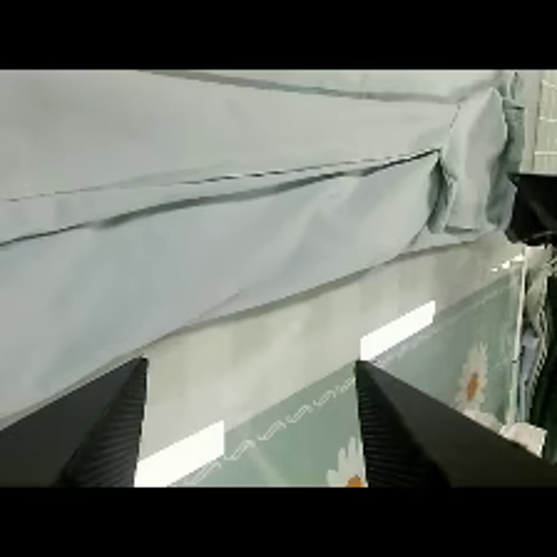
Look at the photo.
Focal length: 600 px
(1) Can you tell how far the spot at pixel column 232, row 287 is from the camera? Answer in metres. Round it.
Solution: 0.37 metres
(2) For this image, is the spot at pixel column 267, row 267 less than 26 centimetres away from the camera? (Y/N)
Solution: N
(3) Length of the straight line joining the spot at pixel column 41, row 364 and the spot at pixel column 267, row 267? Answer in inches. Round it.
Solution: 7 inches
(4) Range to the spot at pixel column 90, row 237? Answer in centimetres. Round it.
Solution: 28 centimetres
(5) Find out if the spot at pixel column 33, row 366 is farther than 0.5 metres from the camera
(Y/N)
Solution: N
